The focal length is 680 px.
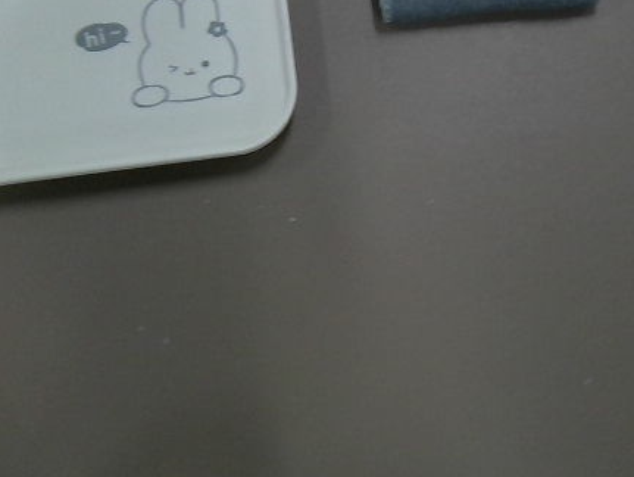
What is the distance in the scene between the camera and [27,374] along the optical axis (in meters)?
0.367

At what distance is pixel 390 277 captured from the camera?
36.1 cm

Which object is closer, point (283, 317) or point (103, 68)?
point (283, 317)

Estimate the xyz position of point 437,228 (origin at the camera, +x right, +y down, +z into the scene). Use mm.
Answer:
(65, -5, 362)

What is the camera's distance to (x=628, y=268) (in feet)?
1.155

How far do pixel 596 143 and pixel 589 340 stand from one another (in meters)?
0.108

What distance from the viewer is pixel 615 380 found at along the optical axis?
13.55 inches

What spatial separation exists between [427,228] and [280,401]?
0.391 feet

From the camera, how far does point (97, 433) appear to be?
0.360 m

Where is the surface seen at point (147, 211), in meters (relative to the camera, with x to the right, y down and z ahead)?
(-0.090, -0.015, 0.375)

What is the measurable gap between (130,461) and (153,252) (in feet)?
0.354

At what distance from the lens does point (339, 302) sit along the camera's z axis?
0.361 metres

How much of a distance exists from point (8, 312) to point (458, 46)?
28.1cm

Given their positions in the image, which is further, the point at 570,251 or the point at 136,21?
the point at 136,21

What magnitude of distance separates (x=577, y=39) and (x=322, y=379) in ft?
0.770

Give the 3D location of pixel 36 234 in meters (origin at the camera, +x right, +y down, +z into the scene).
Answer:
(-0.149, -0.002, 0.377)

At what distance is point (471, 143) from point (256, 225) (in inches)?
4.93

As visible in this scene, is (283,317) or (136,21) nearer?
(283,317)

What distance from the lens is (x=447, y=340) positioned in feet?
1.161

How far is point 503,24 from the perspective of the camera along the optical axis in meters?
0.374

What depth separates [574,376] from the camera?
34.6 centimetres
